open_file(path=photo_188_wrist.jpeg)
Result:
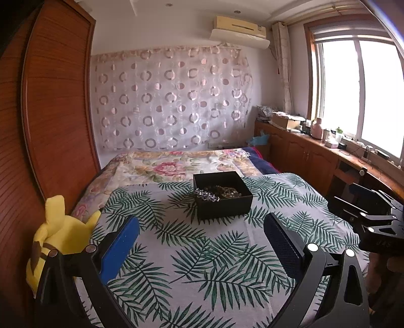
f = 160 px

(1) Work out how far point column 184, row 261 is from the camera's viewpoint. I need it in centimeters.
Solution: 25.4 centimeters
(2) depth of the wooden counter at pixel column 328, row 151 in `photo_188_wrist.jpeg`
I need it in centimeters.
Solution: 104.4 centimeters
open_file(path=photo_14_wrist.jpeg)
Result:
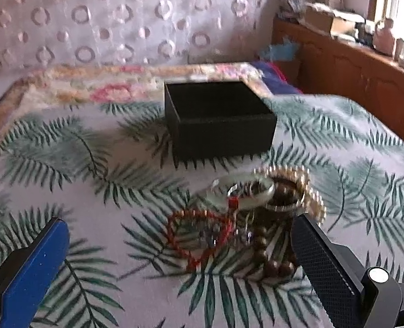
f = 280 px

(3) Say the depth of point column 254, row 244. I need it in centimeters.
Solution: 24.0 centimeters
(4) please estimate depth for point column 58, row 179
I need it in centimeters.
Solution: 29.7 centimeters
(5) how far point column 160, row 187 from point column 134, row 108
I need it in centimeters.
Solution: 19.7 centimeters
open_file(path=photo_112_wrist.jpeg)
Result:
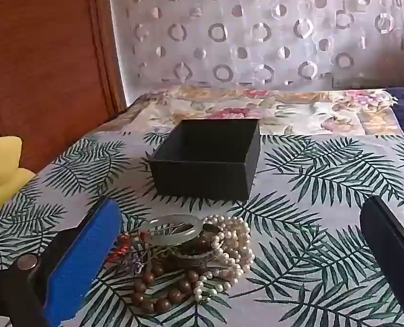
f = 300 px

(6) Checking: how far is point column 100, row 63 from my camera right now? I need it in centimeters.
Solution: 139.5 centimeters
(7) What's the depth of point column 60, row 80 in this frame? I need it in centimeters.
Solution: 114.6 centimeters
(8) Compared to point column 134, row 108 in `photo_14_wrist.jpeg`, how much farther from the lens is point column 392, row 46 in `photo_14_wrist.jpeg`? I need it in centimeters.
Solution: 84.9 centimeters
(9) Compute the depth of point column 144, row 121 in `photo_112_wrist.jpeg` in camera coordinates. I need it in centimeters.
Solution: 128.9 centimeters
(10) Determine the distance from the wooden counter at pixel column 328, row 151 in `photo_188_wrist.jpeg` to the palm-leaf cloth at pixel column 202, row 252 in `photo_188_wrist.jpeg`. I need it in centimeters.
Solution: 141.6 centimeters
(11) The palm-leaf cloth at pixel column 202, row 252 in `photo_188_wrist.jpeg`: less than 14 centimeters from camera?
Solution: no
